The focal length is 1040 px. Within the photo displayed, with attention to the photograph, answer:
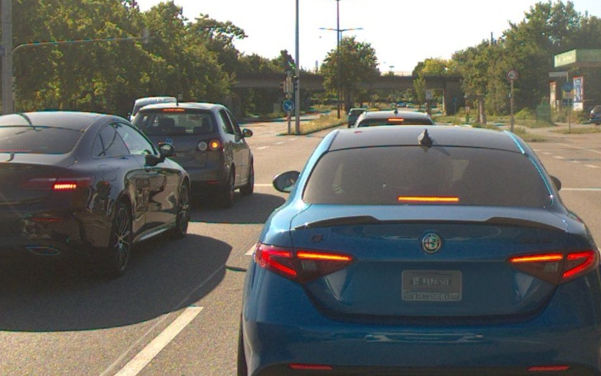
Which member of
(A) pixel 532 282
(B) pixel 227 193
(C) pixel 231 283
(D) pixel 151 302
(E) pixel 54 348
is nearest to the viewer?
(A) pixel 532 282

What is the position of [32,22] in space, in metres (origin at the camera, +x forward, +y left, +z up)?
(72.62, 18.09, 10.76)

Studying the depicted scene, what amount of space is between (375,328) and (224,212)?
11.4 meters

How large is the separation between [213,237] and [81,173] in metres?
3.90

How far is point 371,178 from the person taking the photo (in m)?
4.72

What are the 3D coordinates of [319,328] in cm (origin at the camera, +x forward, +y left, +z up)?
(456, -9, -58)

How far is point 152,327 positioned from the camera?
754 cm

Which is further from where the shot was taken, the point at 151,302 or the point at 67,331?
the point at 151,302

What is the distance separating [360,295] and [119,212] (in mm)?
5060

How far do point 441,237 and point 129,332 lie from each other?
136 inches

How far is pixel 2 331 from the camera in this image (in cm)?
754

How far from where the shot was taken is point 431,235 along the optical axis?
452 cm

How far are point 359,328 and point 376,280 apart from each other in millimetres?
212

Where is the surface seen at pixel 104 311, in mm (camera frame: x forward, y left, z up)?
(8169, 1466, -883)

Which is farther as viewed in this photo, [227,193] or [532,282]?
[227,193]

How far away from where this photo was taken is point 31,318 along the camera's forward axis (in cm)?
799

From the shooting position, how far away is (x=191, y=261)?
1075cm

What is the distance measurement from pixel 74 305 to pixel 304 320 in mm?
4408

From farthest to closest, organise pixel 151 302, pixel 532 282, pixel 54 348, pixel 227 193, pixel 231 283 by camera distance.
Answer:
pixel 227 193
pixel 231 283
pixel 151 302
pixel 54 348
pixel 532 282

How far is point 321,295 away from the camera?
15.3 ft

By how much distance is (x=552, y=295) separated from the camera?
4.54 metres

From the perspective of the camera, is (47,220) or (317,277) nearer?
(317,277)

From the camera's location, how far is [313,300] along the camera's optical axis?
4.65 meters
